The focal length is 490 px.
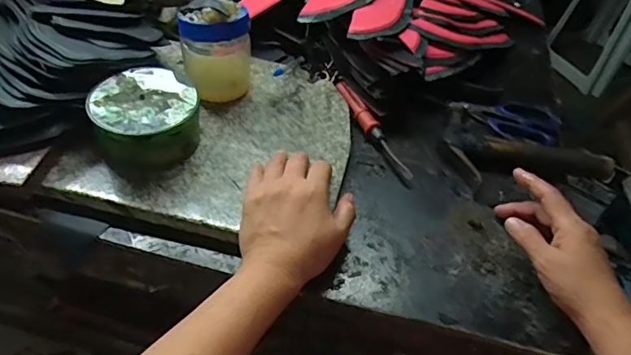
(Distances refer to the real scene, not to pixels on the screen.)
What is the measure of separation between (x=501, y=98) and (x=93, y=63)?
48.2 cm

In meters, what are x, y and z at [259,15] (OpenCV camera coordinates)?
(-0.074, -0.215, 0.656)

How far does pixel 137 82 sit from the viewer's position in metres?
0.50

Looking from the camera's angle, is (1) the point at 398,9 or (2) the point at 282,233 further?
(1) the point at 398,9

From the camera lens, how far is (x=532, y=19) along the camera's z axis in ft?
2.56

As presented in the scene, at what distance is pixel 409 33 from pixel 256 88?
0.20 m

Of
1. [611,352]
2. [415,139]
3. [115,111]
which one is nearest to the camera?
[611,352]

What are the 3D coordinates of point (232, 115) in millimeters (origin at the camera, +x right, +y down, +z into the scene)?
(-94, -70, 557)

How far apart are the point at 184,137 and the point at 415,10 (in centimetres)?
34.8

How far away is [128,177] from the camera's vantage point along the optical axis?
48.4 cm

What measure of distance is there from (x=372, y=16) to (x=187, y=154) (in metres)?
0.27

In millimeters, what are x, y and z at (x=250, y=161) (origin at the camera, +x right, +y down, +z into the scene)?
(-67, -16, 508)

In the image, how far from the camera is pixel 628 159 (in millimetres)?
1355

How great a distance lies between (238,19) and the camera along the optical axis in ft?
1.67

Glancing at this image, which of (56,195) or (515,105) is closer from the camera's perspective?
(56,195)

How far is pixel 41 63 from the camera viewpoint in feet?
1.54

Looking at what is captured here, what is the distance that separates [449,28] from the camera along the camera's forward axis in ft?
2.08

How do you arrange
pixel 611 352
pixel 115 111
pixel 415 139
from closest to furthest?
pixel 611 352, pixel 115 111, pixel 415 139

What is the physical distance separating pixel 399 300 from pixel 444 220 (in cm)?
11.0

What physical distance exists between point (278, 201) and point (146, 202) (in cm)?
12.9

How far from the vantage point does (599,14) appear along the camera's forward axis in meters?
2.13

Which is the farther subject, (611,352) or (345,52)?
(345,52)

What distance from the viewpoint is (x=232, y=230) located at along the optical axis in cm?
44.7
